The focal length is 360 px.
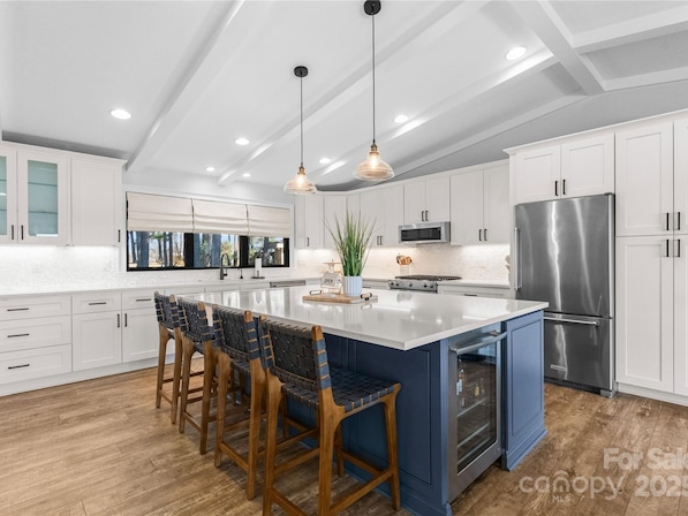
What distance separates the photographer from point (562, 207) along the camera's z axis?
337 centimetres

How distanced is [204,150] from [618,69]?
4502 mm

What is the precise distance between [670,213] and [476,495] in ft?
9.06

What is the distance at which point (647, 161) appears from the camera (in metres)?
3.02

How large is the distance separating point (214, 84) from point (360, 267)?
2.04 meters

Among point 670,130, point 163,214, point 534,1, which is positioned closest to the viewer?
point 534,1

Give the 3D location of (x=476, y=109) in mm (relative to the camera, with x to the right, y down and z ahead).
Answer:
(1528, -1703, 4146)

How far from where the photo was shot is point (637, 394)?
3.13 metres

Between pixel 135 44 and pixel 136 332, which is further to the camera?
pixel 136 332

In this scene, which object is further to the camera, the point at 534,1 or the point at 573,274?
the point at 573,274

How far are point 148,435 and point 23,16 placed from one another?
280 cm

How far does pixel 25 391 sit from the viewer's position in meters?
3.60

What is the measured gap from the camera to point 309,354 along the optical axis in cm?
152

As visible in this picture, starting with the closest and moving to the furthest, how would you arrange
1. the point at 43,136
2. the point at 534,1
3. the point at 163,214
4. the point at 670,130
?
the point at 534,1, the point at 670,130, the point at 43,136, the point at 163,214

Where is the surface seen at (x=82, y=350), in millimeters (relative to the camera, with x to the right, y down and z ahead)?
(-2702, 960, 3844)

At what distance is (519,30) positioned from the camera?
2.87 metres

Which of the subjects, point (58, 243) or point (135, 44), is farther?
point (58, 243)

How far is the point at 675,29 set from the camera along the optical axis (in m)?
2.69

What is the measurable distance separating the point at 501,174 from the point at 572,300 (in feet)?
5.99

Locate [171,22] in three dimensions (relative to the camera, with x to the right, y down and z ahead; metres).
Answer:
(-1.11, -1.52, 2.37)

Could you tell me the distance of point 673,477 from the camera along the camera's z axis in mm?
1983

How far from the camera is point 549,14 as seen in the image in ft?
8.30

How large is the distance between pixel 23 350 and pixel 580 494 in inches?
182
